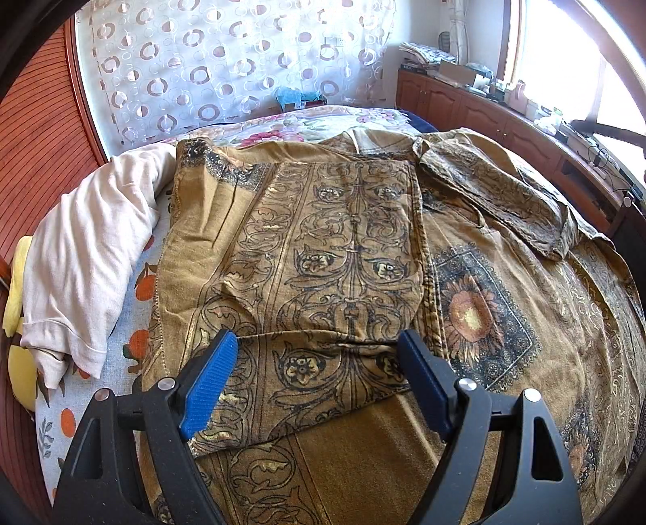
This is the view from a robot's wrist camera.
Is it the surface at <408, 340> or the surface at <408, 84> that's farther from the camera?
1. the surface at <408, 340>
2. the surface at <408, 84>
2.
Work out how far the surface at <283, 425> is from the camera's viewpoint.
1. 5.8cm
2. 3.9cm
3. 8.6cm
3.
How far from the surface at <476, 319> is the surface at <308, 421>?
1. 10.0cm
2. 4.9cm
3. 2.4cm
1.
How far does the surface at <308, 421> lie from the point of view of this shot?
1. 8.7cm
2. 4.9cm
1.
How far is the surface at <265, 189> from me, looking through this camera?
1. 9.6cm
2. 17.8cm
2.
